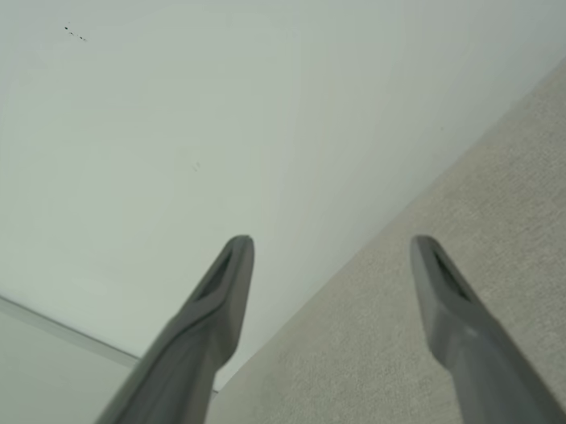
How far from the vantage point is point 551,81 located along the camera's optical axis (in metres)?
0.338

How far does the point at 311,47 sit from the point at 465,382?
0.571 m

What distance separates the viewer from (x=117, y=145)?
74.6cm

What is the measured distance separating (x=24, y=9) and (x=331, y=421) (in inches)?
28.96

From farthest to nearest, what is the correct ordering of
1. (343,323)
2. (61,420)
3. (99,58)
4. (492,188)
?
(61,420) → (99,58) → (343,323) → (492,188)

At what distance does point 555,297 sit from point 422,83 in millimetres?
432

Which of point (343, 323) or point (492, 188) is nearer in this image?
point (492, 188)

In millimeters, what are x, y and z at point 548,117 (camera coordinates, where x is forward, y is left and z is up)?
(304, -219, 79)

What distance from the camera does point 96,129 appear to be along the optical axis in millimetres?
739

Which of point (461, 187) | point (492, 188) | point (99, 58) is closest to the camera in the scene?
point (492, 188)

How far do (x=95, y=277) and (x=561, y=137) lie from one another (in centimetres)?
97.3

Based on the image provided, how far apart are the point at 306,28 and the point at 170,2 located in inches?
7.87

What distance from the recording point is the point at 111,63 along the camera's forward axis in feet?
2.174

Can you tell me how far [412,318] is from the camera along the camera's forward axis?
1.018 feet

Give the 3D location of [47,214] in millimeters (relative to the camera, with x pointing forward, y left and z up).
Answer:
(884, 497, -5)

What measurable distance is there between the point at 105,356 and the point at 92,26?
834 millimetres

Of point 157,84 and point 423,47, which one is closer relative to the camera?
point 423,47

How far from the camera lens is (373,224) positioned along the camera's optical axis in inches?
28.19

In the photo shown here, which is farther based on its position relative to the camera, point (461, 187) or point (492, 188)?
point (461, 187)

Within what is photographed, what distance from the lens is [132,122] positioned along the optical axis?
71.3 cm

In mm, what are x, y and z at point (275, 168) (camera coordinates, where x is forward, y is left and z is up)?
(697, 12, 77)

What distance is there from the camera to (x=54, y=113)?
741 mm

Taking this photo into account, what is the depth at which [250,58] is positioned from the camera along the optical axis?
1.980ft
